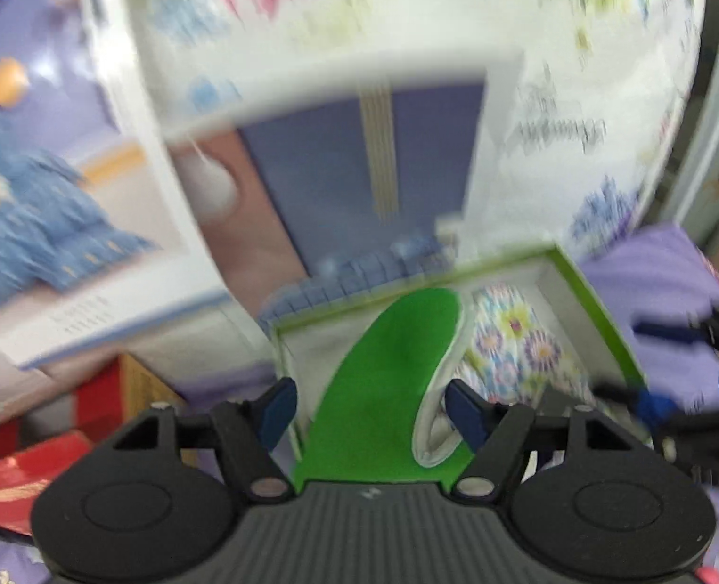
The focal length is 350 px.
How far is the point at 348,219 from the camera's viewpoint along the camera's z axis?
21.5 cm

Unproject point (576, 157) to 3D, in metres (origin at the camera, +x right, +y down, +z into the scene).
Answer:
(0.189, -0.120, 0.248)

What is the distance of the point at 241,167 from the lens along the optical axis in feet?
0.527

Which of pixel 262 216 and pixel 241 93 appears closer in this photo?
pixel 241 93

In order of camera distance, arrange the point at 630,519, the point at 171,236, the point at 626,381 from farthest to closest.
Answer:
the point at 626,381 → the point at 171,236 → the point at 630,519

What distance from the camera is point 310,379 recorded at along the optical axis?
32.0 cm

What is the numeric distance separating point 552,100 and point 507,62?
11.4 centimetres

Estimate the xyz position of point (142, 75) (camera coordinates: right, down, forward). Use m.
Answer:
(-0.097, -0.096, 0.111)

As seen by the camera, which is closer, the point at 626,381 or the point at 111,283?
the point at 111,283

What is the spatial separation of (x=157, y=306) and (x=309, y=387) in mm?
170

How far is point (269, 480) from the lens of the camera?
0.204 feet

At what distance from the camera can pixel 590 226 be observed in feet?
1.048

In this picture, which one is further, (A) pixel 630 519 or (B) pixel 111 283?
(B) pixel 111 283

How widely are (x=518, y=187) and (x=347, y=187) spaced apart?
0.154 meters

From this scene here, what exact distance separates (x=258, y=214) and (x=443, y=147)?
0.109m

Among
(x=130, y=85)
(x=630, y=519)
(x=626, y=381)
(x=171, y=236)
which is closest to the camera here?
(x=630, y=519)

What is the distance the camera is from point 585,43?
0.163m

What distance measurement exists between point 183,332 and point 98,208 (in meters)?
0.145

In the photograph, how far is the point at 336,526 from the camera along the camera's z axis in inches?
1.93

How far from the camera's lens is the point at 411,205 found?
0.216 meters

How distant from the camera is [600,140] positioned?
0.240m

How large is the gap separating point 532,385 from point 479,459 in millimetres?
246

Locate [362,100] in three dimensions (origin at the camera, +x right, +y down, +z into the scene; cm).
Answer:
(0.1, -8.6, 14.0)
